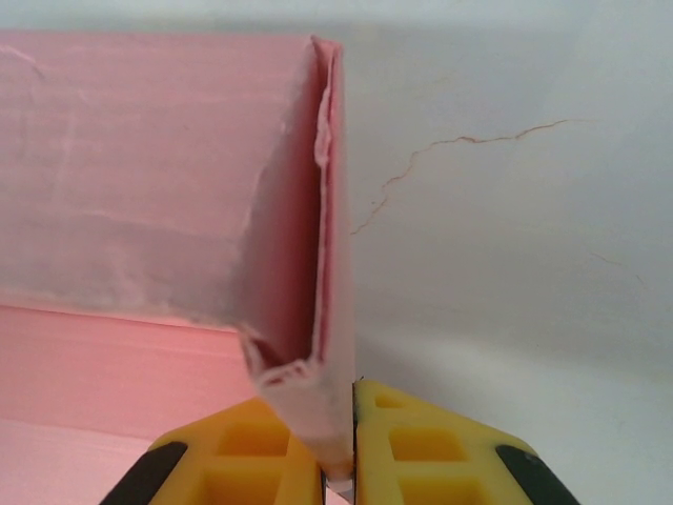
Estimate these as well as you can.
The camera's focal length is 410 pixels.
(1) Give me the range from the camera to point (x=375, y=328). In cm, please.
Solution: 18.5 cm
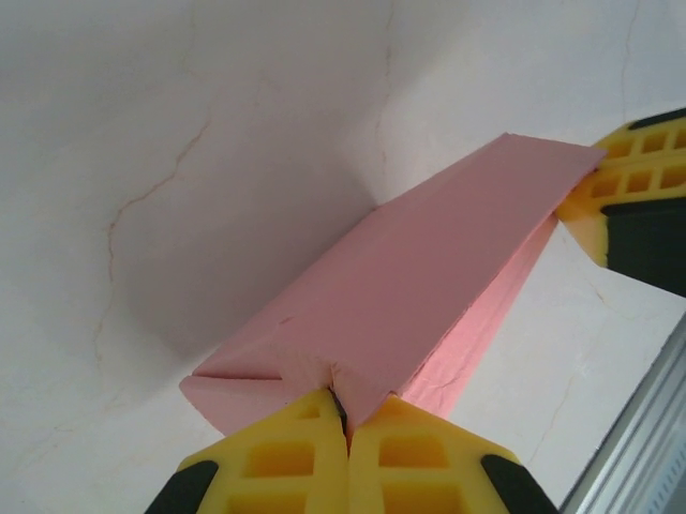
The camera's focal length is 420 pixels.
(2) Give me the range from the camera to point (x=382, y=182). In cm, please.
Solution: 26.6 cm
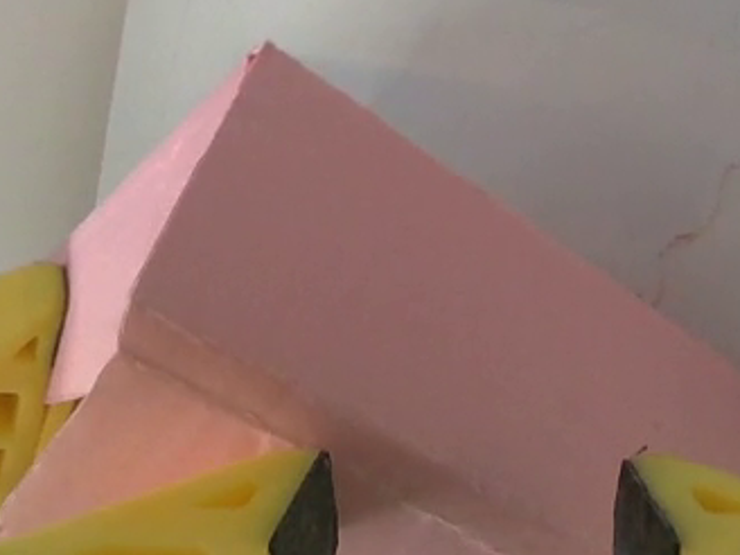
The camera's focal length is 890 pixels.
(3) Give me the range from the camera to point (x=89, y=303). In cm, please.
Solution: 19.1 cm
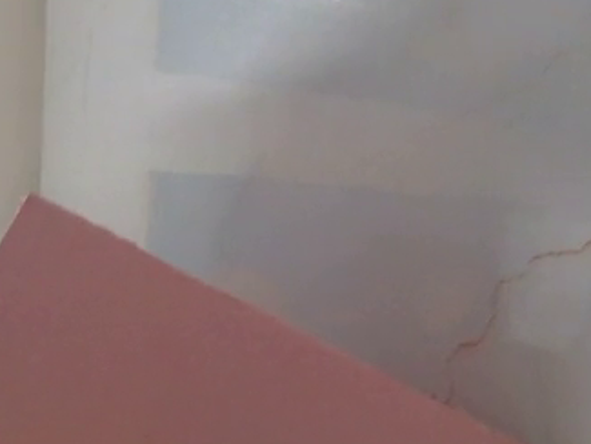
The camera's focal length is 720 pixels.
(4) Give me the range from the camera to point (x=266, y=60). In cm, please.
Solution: 24.5 cm
